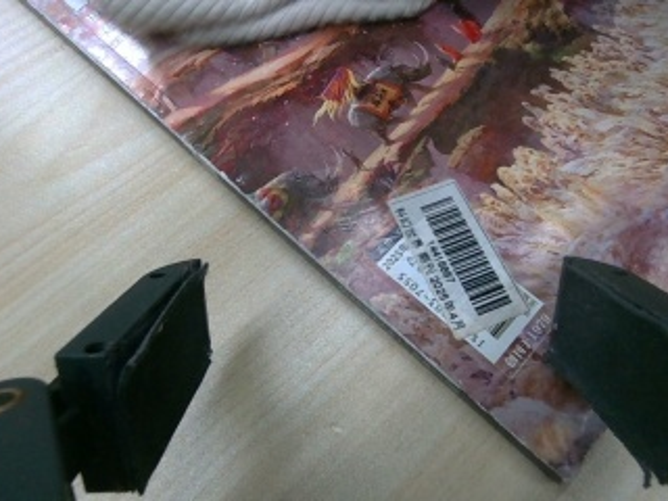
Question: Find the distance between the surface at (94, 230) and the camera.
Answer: 13.3 cm

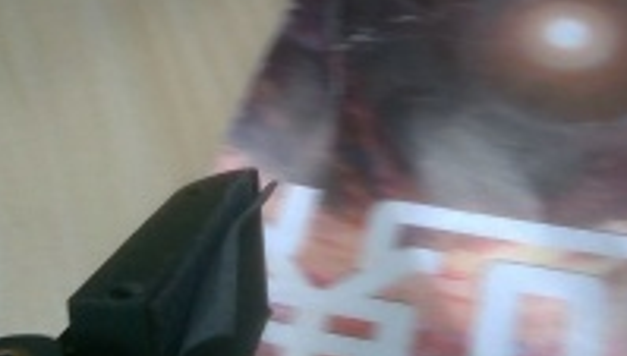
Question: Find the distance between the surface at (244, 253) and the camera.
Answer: 8.8 cm

